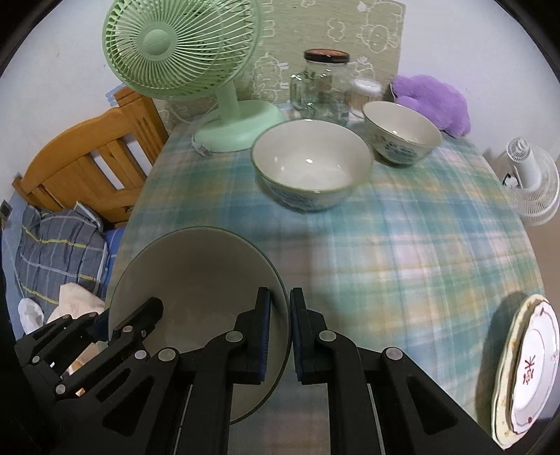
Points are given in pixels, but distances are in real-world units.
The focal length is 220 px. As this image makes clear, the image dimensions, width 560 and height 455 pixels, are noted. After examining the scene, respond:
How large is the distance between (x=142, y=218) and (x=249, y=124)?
0.23 meters

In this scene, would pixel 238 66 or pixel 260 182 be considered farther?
pixel 260 182

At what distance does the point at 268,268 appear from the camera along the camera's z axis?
0.12 m

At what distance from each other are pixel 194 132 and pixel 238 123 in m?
0.10

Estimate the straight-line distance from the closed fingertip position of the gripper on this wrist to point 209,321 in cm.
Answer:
6.5

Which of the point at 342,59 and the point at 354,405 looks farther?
the point at 342,59

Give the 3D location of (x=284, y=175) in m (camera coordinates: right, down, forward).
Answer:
(0.007, -0.074, 0.243)

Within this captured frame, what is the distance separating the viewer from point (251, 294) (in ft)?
0.46

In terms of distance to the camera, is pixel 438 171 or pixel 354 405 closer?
pixel 354 405

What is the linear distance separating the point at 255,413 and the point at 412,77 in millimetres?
611

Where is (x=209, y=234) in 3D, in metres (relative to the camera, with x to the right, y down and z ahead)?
(-0.045, -0.003, 0.135)

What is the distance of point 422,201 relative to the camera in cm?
24.3

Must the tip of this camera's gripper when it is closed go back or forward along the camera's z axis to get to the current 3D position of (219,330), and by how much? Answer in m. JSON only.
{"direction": "forward", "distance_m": 0.021}

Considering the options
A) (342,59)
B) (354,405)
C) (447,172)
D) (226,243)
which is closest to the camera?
(354,405)

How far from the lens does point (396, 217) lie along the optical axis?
23.3cm

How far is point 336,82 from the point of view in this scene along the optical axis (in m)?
0.26

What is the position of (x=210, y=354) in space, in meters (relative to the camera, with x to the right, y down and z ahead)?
(-0.024, 0.041, 0.066)

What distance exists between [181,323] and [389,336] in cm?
18.4

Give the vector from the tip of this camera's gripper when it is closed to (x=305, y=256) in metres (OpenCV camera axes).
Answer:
(0.026, -0.020, 0.089)

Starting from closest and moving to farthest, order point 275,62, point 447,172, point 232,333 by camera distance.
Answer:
point 232,333
point 447,172
point 275,62

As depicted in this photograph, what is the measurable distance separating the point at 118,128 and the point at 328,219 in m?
0.53

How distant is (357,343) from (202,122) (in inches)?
16.68

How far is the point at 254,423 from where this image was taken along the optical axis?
0.452ft

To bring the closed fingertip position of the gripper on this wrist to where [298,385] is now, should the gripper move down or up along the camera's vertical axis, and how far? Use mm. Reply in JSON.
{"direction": "down", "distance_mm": 90}

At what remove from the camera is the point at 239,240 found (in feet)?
0.42

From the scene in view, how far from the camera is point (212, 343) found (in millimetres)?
72

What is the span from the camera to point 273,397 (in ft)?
0.50
